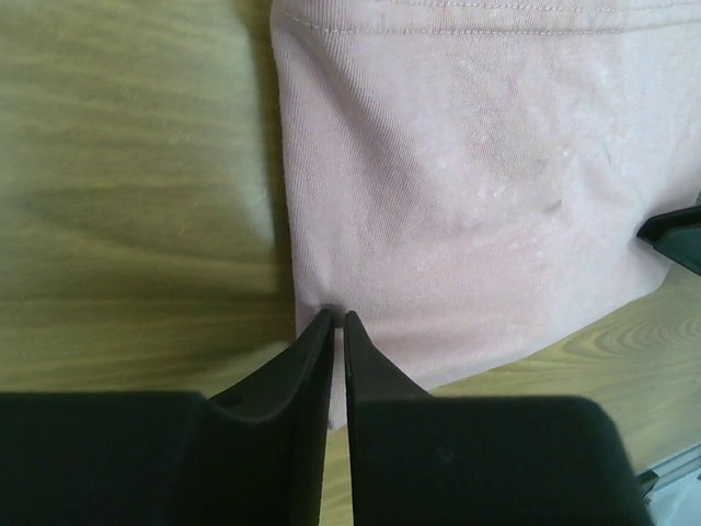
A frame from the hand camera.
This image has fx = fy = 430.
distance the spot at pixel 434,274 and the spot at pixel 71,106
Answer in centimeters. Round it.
13cm

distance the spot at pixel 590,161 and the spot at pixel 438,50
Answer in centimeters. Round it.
10cm

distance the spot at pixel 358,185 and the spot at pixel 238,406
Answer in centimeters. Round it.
8cm

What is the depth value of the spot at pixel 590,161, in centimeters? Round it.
18cm

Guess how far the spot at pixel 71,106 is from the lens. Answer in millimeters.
93mm

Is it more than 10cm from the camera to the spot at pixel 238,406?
No

